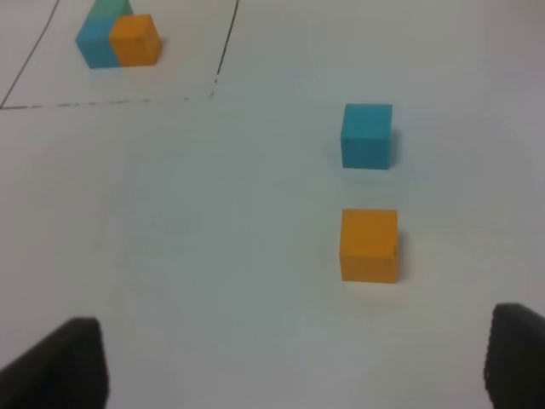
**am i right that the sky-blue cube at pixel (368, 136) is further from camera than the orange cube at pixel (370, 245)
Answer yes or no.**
Yes.

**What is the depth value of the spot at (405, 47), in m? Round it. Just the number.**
0.52

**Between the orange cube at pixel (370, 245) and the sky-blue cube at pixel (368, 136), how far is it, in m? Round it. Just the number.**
0.10

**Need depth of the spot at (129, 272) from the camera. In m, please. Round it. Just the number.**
0.41

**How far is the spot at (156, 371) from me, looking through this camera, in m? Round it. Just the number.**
0.36

